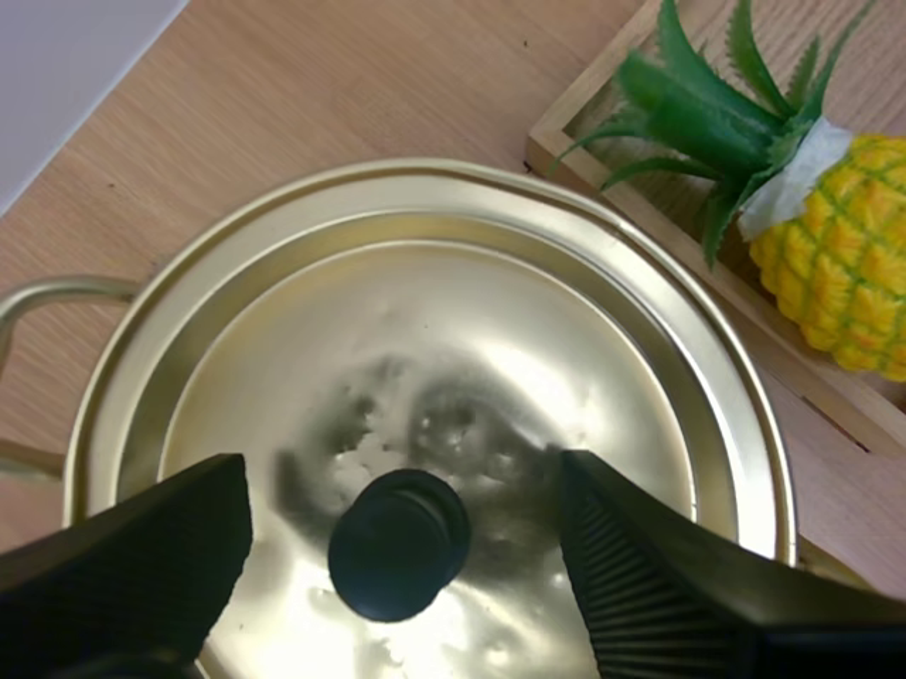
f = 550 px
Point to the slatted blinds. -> slatted blinds not visible
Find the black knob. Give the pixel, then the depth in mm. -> (399,543), 101mm
